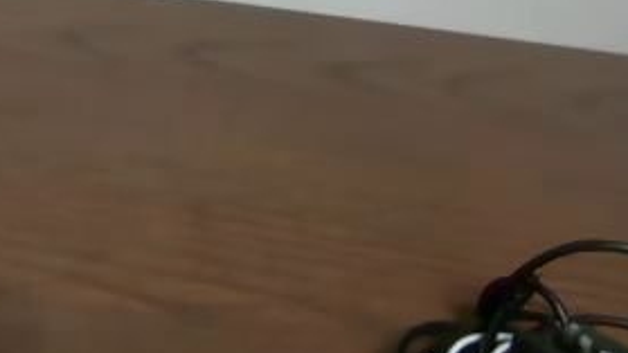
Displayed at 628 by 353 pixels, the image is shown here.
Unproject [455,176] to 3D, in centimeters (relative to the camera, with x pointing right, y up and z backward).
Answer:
(8.3, 0.1, -46.7)

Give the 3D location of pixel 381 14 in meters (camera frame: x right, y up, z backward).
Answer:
(0.055, 0.139, -0.631)

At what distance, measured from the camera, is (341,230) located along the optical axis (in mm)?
396

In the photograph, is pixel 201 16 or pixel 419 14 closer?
pixel 201 16

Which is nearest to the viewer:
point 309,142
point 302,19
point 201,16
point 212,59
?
point 309,142

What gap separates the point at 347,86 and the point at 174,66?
124mm

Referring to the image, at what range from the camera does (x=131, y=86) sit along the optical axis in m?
0.461

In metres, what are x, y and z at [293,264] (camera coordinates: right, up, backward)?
(-0.011, -0.042, -0.366)

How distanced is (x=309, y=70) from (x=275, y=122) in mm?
81

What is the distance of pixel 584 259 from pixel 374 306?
13.8 cm

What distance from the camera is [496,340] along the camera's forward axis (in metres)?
0.323

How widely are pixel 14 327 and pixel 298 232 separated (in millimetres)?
152

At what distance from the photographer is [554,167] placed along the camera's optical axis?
1.651 feet

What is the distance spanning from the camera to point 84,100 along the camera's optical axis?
0.436 m

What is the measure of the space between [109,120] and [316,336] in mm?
184

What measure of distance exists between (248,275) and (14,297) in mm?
108

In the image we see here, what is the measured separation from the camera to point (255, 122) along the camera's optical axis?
1.520ft

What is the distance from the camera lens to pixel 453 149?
1.613 feet

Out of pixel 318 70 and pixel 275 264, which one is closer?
pixel 275 264

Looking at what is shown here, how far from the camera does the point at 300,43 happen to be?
57.0cm

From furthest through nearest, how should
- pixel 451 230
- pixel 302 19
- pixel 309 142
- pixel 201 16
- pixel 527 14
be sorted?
pixel 527 14
pixel 302 19
pixel 201 16
pixel 309 142
pixel 451 230

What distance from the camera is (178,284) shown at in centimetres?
33.6

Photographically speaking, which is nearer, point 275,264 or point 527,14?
point 275,264
